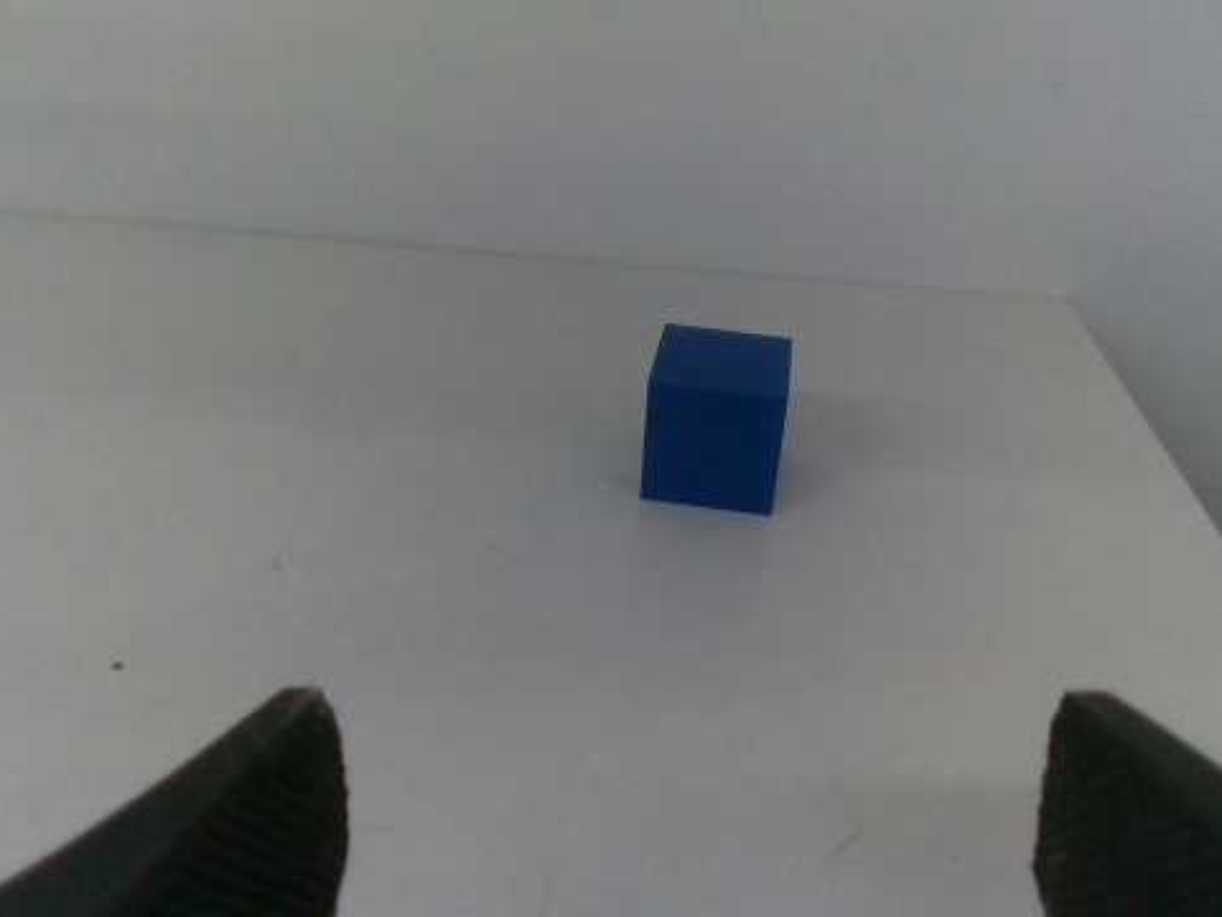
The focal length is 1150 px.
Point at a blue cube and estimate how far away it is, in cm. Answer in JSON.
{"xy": [719, 419], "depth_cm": 42.1}
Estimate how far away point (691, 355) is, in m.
0.439
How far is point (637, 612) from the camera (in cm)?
38.2
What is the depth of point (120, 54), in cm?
61.1
